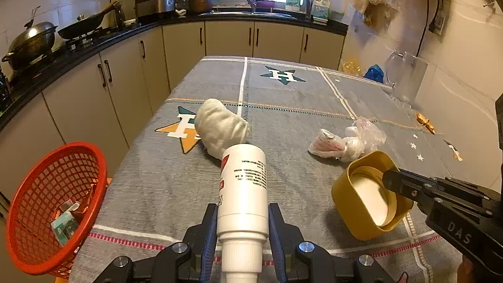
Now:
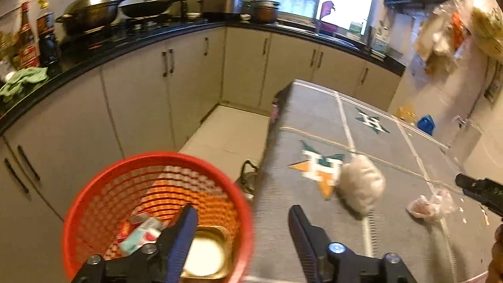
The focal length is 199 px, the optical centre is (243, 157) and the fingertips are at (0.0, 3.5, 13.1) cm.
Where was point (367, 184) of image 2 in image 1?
[212, 126]
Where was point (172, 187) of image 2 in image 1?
[85, 173]
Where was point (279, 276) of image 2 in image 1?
[120, 225]
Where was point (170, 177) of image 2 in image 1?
[80, 164]
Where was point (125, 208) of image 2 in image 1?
[54, 198]
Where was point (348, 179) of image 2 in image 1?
[197, 126]
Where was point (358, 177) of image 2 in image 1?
[202, 121]
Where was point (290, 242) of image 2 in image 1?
[134, 195]
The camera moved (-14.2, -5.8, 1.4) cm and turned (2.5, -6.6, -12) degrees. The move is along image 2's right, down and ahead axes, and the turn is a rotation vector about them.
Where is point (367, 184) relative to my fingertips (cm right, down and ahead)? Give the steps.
Match in image 1: (212, 126)
Lens distortion: too large to triangulate
Estimated depth ≈ 19.4 cm
Right of the camera ≈ 14.1 cm
Down from the camera ≈ 3.1 cm
Offset = (right, down, depth) − fingertips = (14.1, 3.1, 19.4) − (0.0, 3.5, 13.1) = (14.1, -0.4, 6.3) cm
Would the fingertips close on that exact spot? no
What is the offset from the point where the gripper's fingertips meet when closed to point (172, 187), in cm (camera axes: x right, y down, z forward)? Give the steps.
Match in image 1: (85, 173)
Lens distortion: too large to triangulate
Estimated depth ≈ 26.2 cm
Right of the camera ≈ -9.9 cm
Down from the camera ≈ 4.2 cm
Offset = (right, down, depth) − fingertips = (-9.9, 4.2, 26.2) − (0.0, 3.5, 13.1) = (-9.9, 0.7, 13.1) cm
Would the fingertips close on that exact spot? no
